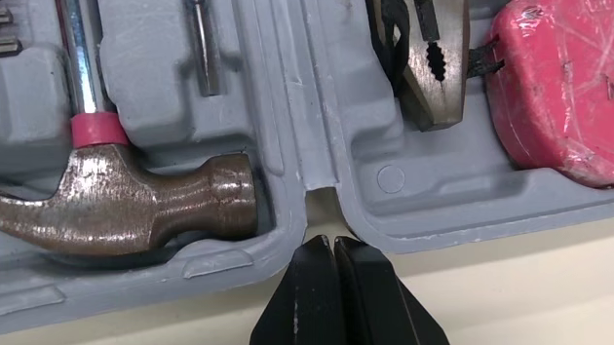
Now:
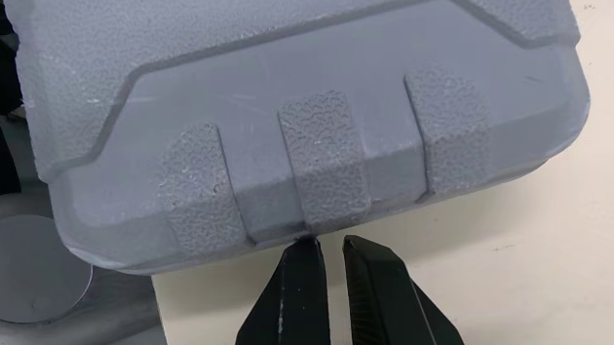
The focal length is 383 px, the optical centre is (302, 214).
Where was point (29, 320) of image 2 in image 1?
out of view
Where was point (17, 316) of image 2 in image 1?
out of view
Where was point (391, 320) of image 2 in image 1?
on the gripper
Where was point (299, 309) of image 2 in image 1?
on the gripper
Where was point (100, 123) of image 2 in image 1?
out of view
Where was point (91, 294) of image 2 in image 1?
out of view
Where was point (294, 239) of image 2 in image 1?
on the gripper
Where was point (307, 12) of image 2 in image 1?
out of view
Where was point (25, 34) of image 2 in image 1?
out of view
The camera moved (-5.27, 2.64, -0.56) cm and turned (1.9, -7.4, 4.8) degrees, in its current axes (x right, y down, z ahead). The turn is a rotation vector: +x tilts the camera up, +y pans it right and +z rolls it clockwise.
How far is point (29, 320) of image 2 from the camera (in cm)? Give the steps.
Match in image 1: out of view, so can't triangulate
Depth by eye: about 17.0 cm
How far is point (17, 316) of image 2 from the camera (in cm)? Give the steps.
Match in image 1: out of view, so can't triangulate
Depth by eye: about 16.6 cm
